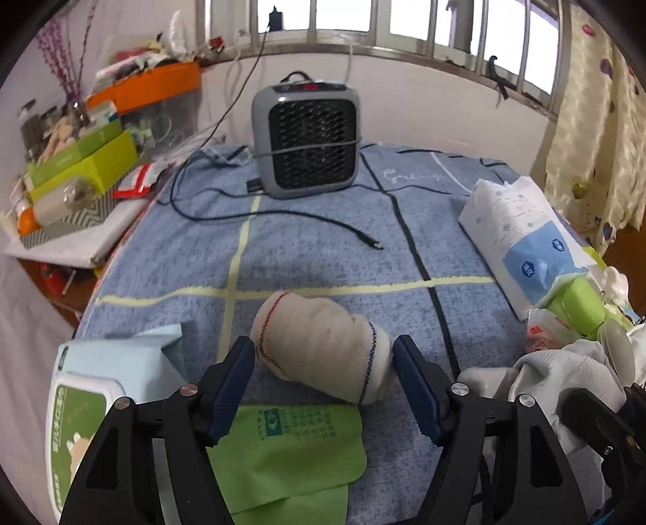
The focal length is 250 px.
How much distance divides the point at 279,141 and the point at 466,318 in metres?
0.23

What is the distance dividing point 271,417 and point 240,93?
657mm

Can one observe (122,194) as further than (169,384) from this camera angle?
Yes

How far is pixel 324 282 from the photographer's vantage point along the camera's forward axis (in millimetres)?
191

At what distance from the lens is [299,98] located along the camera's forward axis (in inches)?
7.63

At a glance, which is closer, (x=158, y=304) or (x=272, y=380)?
(x=272, y=380)

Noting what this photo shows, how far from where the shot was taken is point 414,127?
1.683 ft

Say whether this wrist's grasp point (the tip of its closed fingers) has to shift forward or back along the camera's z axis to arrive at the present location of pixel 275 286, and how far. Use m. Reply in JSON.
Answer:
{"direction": "forward", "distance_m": 0.056}

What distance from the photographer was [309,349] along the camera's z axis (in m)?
0.11

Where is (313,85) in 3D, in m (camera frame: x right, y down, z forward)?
(-0.008, -0.193, 0.200)

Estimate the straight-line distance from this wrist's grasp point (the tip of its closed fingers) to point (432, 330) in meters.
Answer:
0.09

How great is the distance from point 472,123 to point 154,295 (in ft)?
2.40

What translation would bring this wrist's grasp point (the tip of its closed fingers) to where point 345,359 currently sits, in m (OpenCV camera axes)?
(0.011, 0.004, -0.021)

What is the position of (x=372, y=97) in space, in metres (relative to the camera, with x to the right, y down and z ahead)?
(0.118, -0.419, 0.473)

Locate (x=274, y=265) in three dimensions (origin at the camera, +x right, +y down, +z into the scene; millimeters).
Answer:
(-39, -7, 200)

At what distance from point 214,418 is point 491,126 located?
0.77m

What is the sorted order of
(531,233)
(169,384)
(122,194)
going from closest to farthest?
(169,384)
(531,233)
(122,194)

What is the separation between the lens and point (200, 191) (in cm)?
27.9

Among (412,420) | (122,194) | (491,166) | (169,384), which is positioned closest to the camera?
(169,384)

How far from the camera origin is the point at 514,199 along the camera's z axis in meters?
0.18

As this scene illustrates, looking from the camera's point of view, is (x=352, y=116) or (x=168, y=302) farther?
(x=352, y=116)

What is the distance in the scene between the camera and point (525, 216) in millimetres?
165

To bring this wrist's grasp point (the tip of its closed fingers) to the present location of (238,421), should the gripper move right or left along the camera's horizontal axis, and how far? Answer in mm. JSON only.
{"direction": "left", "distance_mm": 46}

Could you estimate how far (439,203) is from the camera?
27.4 centimetres

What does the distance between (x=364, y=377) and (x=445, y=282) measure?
4.95 inches

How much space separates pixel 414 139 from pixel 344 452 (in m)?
0.65

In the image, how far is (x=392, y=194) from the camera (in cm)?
28.5
